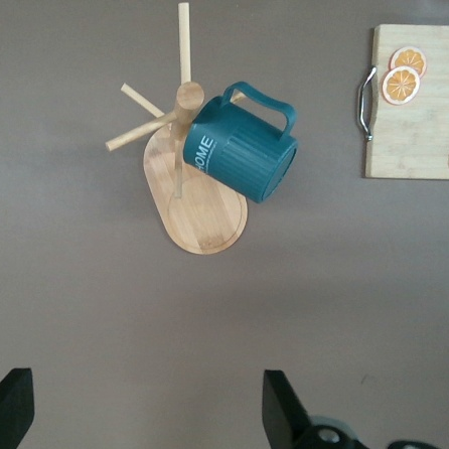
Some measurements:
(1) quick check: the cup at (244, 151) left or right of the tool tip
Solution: Right
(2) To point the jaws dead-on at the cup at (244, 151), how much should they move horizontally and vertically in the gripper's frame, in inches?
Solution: 3.2 in to the right / 5.3 in up
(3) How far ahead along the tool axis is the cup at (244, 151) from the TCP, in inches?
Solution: 9.1 in
